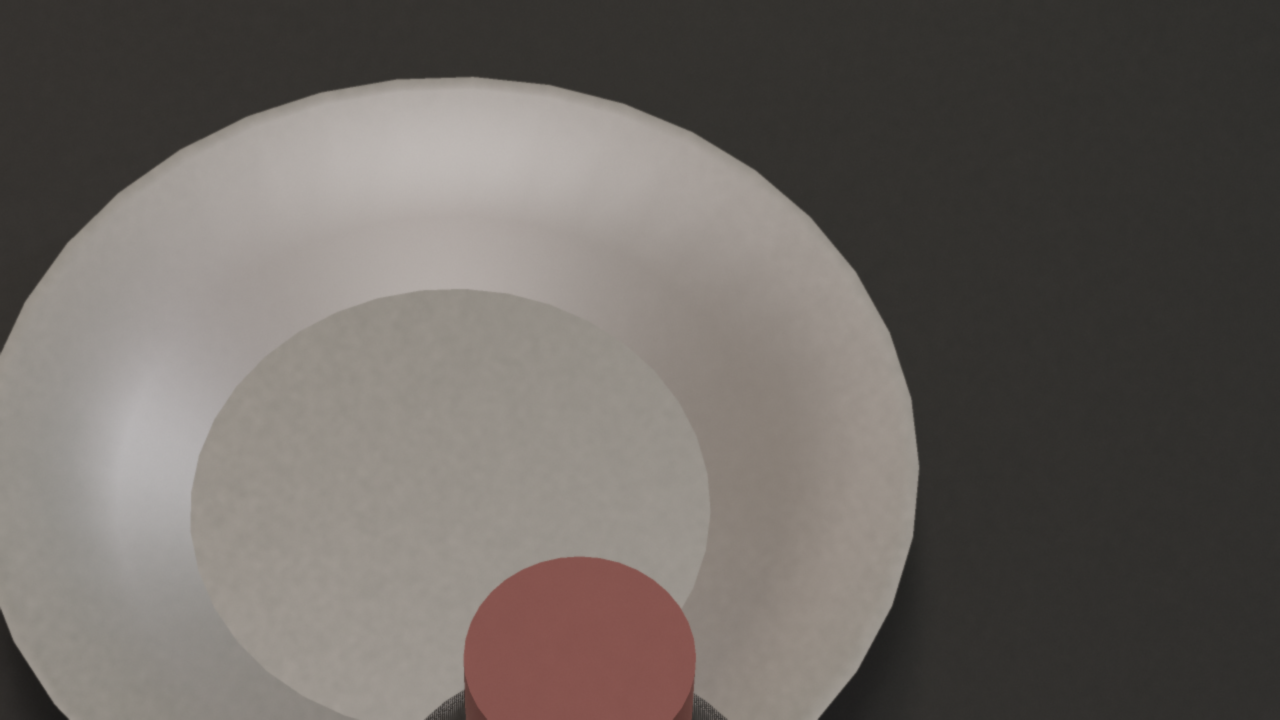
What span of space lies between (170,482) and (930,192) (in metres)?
0.160

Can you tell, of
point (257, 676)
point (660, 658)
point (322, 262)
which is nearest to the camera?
point (660, 658)

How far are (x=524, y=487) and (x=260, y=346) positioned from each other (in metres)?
0.058

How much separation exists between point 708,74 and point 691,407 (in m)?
0.082

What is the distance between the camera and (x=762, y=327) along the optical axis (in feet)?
2.381

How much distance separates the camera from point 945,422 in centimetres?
73.1

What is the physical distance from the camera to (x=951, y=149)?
0.766 m

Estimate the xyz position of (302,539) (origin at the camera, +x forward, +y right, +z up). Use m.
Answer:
(0.709, -0.061, -0.033)

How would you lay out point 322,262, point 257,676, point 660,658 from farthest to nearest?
point 322,262
point 257,676
point 660,658

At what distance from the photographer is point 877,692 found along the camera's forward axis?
0.699 m

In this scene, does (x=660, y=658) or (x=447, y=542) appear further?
(x=447, y=542)

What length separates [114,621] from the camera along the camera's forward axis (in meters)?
0.688

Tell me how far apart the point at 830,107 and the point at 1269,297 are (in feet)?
0.309

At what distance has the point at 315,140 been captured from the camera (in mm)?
740

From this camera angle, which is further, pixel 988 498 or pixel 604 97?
pixel 604 97

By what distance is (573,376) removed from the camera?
2.396ft

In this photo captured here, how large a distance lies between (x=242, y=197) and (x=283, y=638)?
0.294 ft

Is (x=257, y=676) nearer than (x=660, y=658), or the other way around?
(x=660, y=658)

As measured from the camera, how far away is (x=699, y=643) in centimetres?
69.5

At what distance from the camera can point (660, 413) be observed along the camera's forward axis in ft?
2.382

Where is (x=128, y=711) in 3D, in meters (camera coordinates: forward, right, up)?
(0.673, -0.088, -0.061)

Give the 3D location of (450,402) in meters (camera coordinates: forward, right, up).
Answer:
(0.726, -0.035, -0.008)

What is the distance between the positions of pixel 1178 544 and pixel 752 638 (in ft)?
0.278
